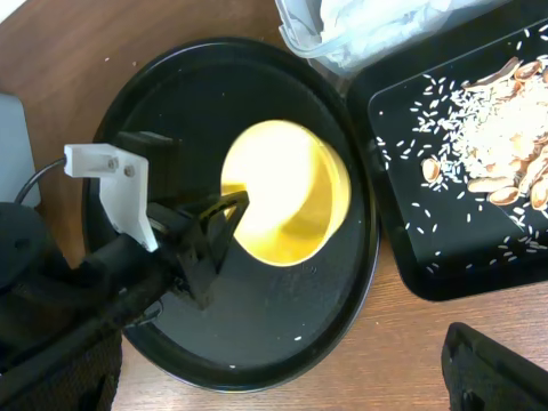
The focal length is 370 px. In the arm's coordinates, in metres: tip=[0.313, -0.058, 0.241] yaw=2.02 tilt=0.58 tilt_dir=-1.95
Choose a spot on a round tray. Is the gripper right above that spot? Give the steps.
Round tray: at (295, 331)
Where the gripper would land: (394, 246)
Gap right in the image ~ -0.095 m
Gap up in the image ~ -0.091 m
Image right, in the arm's axes = (cos(yaw), sin(yaw)) = (cos(2.02), sin(2.02)) = (-0.434, 0.901)
Image up, in the arm's axes = (-sin(yaw), cos(yaw)) = (-0.901, -0.434)
Move = gap right * image right + gap up * image up = -0.095 * (-0.434, 0.901) + (-0.091) * (-0.901, -0.434) = (0.123, -0.046) m
Goal = tip + move = (0.313, -0.058) + (0.123, -0.046) = (0.436, -0.104) m
Distance to move = sqrt(0.123**2 + (-0.046)**2) = 0.131 m
Lined up (within 0.02 m)? 0.131 >= 0.02, so no
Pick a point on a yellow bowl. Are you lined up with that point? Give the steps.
Yellow bowl: at (289, 187)
Where the gripper would land: (394, 246)
Gap right in the image ~ -0.091 m
Gap up in the image ~ 0.048 m
Image right, in the arm's axes = (cos(yaw), sin(yaw)) = (cos(2.02), sin(2.02)) = (-0.434, 0.901)
Image up, in the arm's axes = (-sin(yaw), cos(yaw)) = (-0.901, -0.434)
Move = gap right * image right + gap up * image up = -0.091 * (-0.434, 0.901) + 0.048 * (-0.901, -0.434) = (-0.004, -0.103) m
Goal = tip + move = (0.313, -0.058) + (-0.004, -0.103) = (0.309, -0.161) m
Distance to move = sqrt((-0.004)**2 + (-0.103)**2) = 0.103 m
Lined up (within 0.02 m)? 0.103 >= 0.02, so no
